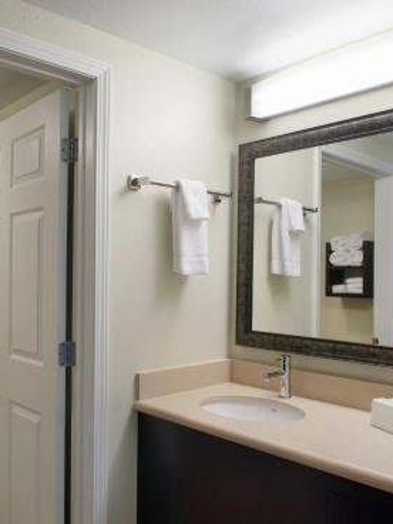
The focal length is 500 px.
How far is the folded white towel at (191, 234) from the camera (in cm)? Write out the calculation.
Endpoints: (191, 179), (191, 276)
True size: about 35.5 cm
Size in the image = 276 - 179 = 97 px
Depth = focal length * true size / size in the image = 500 * 35.5 / 97 = 183.0 cm
